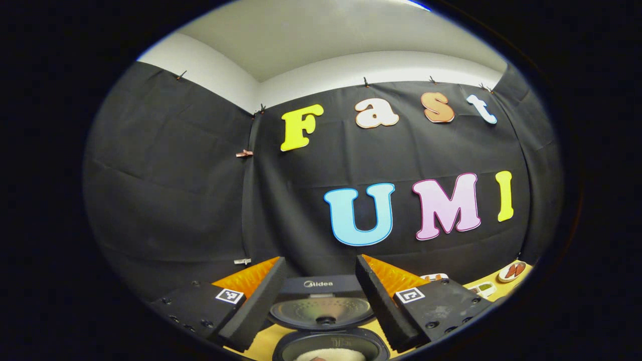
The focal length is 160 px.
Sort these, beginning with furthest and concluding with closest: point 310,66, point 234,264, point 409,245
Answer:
point 310,66 > point 234,264 > point 409,245

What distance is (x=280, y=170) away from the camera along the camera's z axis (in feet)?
3.000

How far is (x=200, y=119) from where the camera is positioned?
0.662 m

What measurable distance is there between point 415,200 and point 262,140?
40.29 inches

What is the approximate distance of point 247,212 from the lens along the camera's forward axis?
86.3 cm

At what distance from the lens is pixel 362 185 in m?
0.708

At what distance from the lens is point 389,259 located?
1.882 ft

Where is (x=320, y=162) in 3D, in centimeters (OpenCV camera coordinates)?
(-0.3, -12.5, 82.1)

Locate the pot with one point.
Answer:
[331,343]

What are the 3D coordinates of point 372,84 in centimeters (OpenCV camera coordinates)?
(34.1, -74.3, 82.9)

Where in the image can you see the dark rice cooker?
[321,288]

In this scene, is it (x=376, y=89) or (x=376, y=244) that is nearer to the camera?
(x=376, y=244)

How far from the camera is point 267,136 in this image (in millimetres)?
1037

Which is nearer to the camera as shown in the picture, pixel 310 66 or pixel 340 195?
pixel 340 195

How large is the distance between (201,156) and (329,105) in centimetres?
83.5

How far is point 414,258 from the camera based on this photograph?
53.4 centimetres

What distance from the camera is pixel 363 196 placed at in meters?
0.695

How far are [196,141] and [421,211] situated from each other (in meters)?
1.170

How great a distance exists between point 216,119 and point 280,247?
962 mm
